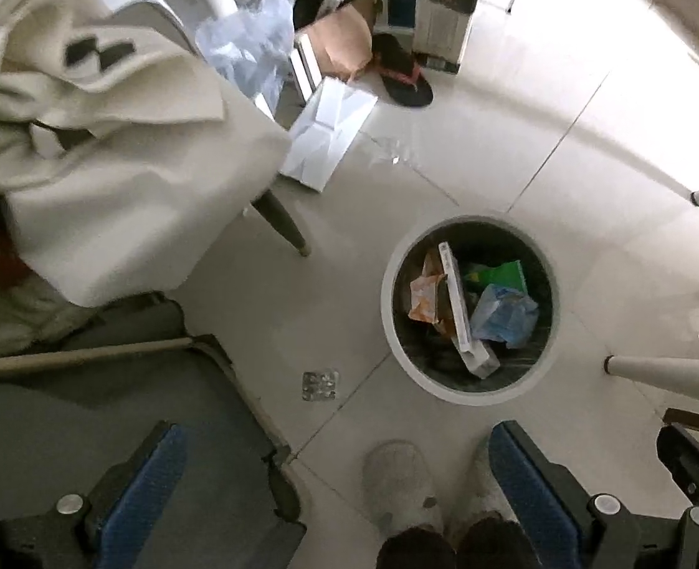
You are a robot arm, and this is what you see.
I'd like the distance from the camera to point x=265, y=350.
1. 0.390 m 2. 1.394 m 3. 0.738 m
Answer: 3
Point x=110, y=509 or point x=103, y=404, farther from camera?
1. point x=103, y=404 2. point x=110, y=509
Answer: 1
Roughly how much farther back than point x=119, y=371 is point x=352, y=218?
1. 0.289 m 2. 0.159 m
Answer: 1
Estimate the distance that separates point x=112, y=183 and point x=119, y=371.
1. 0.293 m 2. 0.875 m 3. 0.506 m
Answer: 1
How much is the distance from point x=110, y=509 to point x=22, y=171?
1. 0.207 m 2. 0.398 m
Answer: 2
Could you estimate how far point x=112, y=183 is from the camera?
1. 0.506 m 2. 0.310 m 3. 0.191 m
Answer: 2
